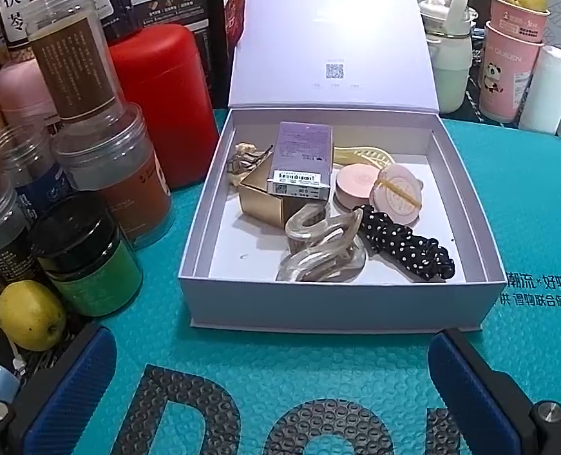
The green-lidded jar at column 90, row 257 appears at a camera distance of 0.254 meters.
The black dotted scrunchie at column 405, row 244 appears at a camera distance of 0.304 meters.
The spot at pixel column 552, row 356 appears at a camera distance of 0.244 meters.
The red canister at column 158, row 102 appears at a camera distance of 0.328 meters.
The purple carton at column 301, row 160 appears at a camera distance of 0.328 meters.
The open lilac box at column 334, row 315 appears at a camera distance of 0.261 meters.
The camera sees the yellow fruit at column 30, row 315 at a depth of 0.245 meters.
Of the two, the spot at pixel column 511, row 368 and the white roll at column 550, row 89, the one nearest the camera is the spot at pixel column 511, row 368.
